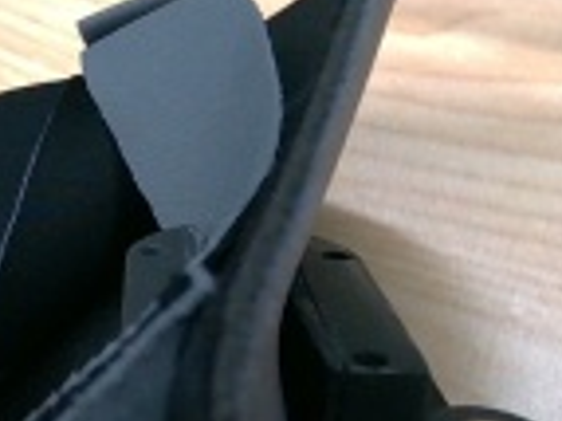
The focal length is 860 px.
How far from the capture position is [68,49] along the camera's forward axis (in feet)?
0.867

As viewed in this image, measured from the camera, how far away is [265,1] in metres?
0.256

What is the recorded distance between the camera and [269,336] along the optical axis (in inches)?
2.94

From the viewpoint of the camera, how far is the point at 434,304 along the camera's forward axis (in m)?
0.176

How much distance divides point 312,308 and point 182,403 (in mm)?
26

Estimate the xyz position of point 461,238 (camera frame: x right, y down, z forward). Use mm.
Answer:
(37, 6, 186)

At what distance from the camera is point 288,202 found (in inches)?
3.19

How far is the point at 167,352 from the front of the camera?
0.061 meters

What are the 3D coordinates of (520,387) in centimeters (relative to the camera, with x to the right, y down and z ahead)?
(4.3, 3.3, 16.1)

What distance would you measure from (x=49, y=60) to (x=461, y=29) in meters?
0.123

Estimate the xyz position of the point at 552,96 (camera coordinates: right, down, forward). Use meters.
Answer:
(0.061, -0.026, 0.207)

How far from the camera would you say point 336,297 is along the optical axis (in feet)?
0.289

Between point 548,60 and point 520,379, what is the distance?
8.7 cm

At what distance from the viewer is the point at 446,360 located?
168 mm

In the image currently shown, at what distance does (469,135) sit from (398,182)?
0.066 ft

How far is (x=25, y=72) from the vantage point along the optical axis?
0.263 metres
